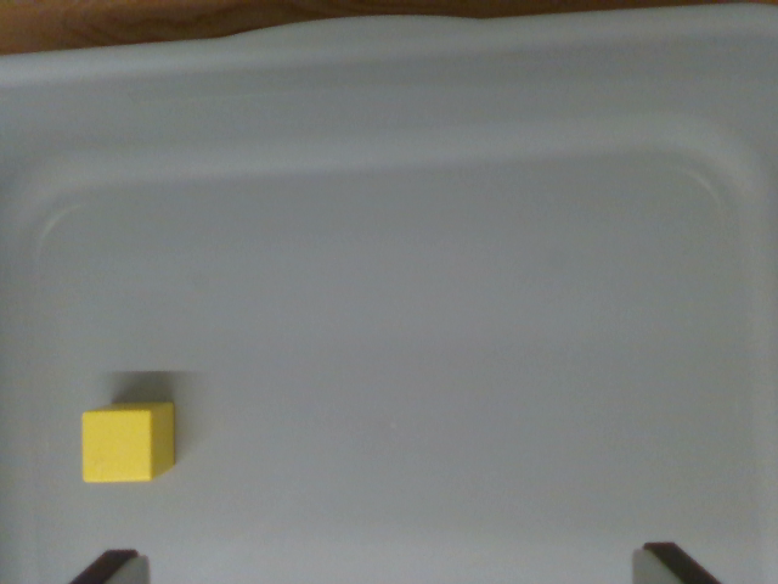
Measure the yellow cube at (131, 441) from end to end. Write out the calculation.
True span: about 5.5 cm
Endpoints: (83, 443), (173, 441)
Apparent span = sqrt((173 - 83)^2 + (443 - 441)^2) = 90 px
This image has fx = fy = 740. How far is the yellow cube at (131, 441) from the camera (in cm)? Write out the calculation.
Distance = focal length * true span / apparent span = 740 * 5.5 / 90 = 45.2 cm
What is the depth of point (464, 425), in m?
0.50
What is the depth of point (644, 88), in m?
0.48
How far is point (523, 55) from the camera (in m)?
0.46
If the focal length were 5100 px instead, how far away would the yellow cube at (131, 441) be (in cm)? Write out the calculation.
Distance = focal length * true span / apparent span = 5100 * 5.5 / 90 = 311.7 cm
